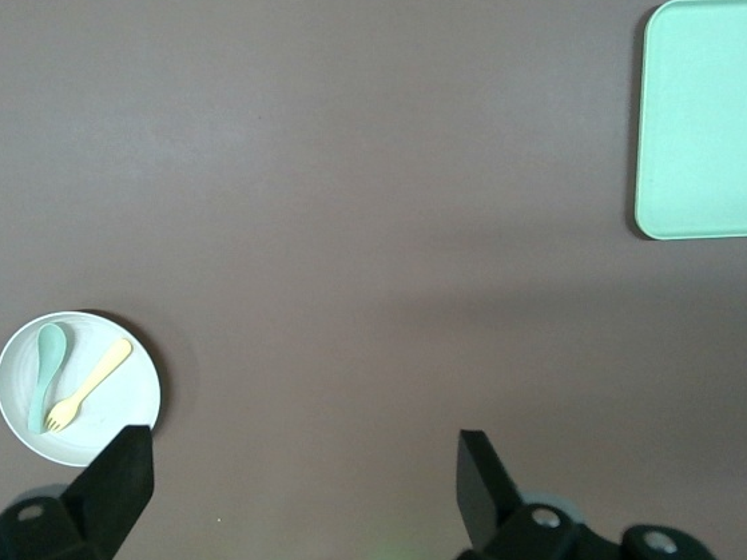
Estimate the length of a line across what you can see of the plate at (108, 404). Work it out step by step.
Physical size ≈ 18.9 cm
Edge pixels: (7, 422), (141, 346)
Apparent size = √((141 − 7)² + (422 − 346)²) = 154 px
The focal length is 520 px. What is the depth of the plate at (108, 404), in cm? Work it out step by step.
Depth = focal length × physical size ÷ apparent size = 520 × 18.9 ÷ 154 = 63.8 cm
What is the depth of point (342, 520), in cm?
67.5
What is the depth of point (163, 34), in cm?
57.0
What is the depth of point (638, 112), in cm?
58.5
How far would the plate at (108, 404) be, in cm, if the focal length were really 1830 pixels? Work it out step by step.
Depth = focal length × physical size ÷ apparent size = 1830 × 18.9 ÷ 154 = 224.6 cm
